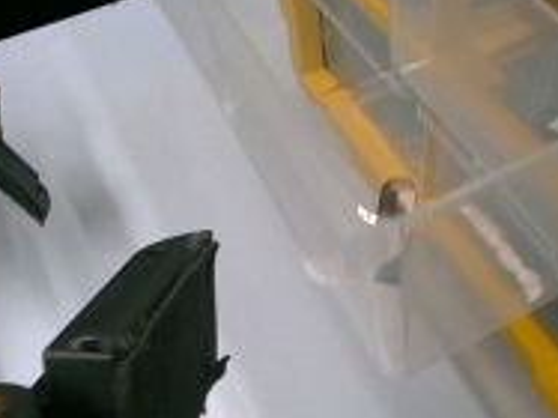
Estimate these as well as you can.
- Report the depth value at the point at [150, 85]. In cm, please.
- That's 45.4 centimeters.
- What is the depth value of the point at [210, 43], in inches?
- Depth: 6.5 inches.
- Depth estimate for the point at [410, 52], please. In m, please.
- Depth: 0.230 meters.
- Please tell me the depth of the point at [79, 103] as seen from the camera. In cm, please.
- Maybe 45.0 centimeters.
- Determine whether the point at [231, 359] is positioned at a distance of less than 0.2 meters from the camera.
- No
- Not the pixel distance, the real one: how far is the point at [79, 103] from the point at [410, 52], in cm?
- Close to 28.4 centimeters.
